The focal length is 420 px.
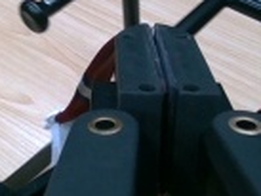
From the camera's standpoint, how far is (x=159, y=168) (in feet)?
0.282

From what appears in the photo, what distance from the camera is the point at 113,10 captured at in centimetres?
43.9

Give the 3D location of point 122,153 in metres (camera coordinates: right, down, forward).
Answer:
(-0.001, 0.008, 0.066)

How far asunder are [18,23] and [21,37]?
2.3cm

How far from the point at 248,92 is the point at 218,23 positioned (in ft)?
0.306

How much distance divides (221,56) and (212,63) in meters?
0.014

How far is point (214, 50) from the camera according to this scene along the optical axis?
0.396 metres

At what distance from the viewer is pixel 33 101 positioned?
0.356m

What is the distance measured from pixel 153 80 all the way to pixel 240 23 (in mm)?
361

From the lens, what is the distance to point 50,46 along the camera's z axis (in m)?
0.403

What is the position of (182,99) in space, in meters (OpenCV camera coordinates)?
(0.010, 0.000, 0.080)

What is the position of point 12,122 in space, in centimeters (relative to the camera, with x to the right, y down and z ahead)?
(-9.7, 2.0, 34.2)

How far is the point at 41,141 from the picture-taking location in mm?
330

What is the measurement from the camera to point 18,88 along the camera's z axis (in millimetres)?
367

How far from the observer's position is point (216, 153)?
7.2 cm

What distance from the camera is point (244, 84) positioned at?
367mm
